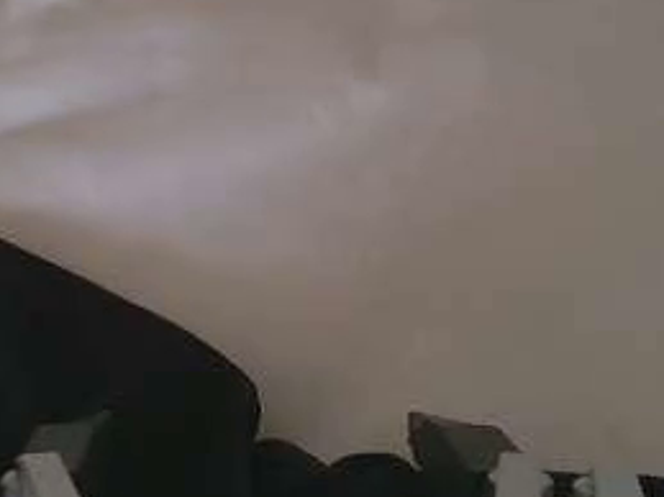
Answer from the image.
the surface at 232,331 distance to camera (millimeters) = 259
deeper of the surface at 488,390 and the surface at 452,57 = surface at 452,57
more distant: the surface at 247,157 or the surface at 301,400 = surface at 247,157
sensor-to-surface at 362,362 distance (millimeters) = 249
the surface at 460,290 depth value (millimeters) = 257
Euclidean the surface at 362,362–the surface at 247,157 (millimeters) = 74
3D distance between the surface at 488,390 and the surface at 460,290 (millimeters) = 28
distance the surface at 452,57 to the surface at 232,331 (millimeters) = 106
